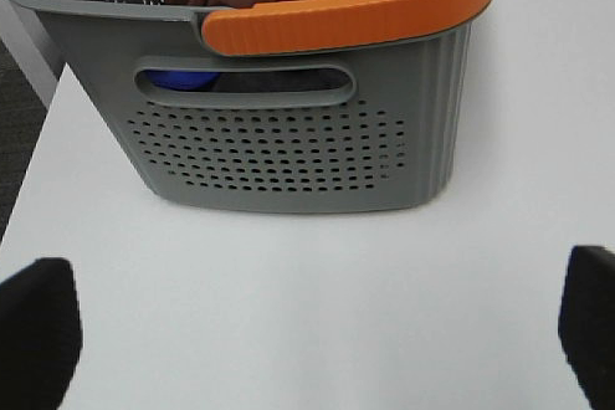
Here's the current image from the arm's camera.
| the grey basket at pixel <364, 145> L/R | right |
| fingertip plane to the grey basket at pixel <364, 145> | 24 cm |
